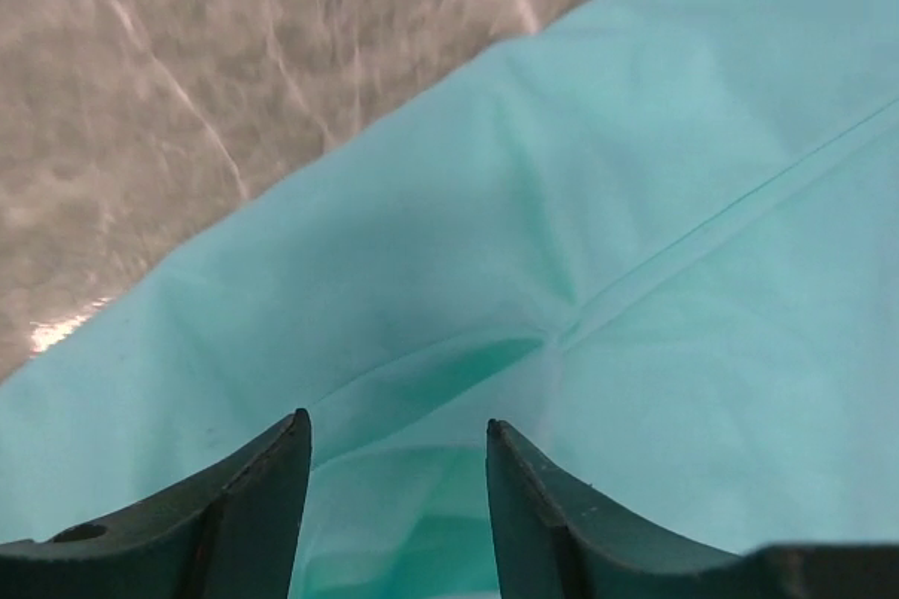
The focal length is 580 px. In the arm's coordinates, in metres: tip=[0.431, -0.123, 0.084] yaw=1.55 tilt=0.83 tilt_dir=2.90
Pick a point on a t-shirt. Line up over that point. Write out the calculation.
T-shirt: pixel (615, 225)
Where the gripper would land: (366, 397)
Error right in the image ≈ 0.097 m
Error up in the image ≈ 0.065 m
Image right, in the arm's axes = (cos(yaw), sin(yaw)) = (cos(1.55), sin(1.55)) = (0.021, 1.000)
Image up, in the arm's axes = (-sin(yaw), cos(yaw)) = (-1.000, 0.021)
Move = error right × image right + error up × image up = 0.097 × (0.021, 1.000) + 0.065 × (-1.000, 0.021) = (-0.063, 0.098) m
Goal = tip + move = (0.431, -0.123) + (-0.063, 0.098) = (0.368, -0.025) m
Length of the move = √((-0.063)² + 0.098²) = 0.117 m
Lined up already (within 0.02 m)? 0.117 ≥ 0.02, so no
